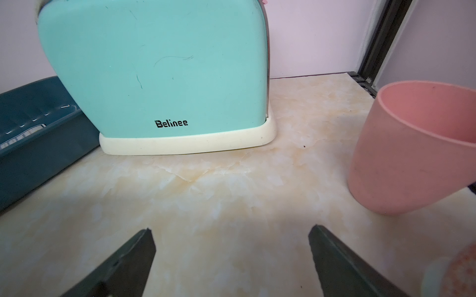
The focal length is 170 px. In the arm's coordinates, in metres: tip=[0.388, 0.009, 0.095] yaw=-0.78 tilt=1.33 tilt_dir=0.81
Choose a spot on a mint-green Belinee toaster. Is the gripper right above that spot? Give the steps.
Mint-green Belinee toaster: at (161, 67)
Where the gripper would land: (242, 281)
Error right in the picture ~ -0.077 m
Error up in the picture ~ 0.153 m
Picture right, in the arm's axes = (cos(yaw), sin(yaw)) = (cos(-0.78), sin(-0.78)) = (0.711, -0.703)
Picture up, in the arm's axes = (-sin(yaw), cos(yaw)) = (0.703, 0.711)
Move = error right * picture right + error up * picture up = -0.077 * (0.711, -0.703) + 0.153 * (0.703, 0.711) = (0.053, 0.163) m
Target = tip + move = (0.388, 0.009) + (0.053, 0.163) = (0.441, 0.172) m
Length of the move = sqrt(0.053**2 + 0.163**2) = 0.171 m
Lined up (within 0.02 m)? 0.171 >= 0.02, so no
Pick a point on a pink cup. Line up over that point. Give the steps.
Pink cup: at (414, 159)
Where the gripper would land: (242, 281)
Error right in the picture ~ 0.133 m
Error up in the picture ~ 0.047 m
Picture right, in the arm's axes = (cos(yaw), sin(yaw)) = (cos(-0.78), sin(-0.78)) = (0.711, -0.703)
Picture up, in the arm's axes = (-sin(yaw), cos(yaw)) = (0.703, 0.711)
Move = error right * picture right + error up * picture up = 0.133 * (0.711, -0.703) + 0.047 * (0.703, 0.711) = (0.128, -0.060) m
Target = tip + move = (0.388, 0.009) + (0.128, -0.060) = (0.516, -0.051) m
Length of the move = sqrt(0.128**2 + (-0.060)**2) = 0.141 m
Lined up already (within 0.02 m)? 0.141 >= 0.02, so no
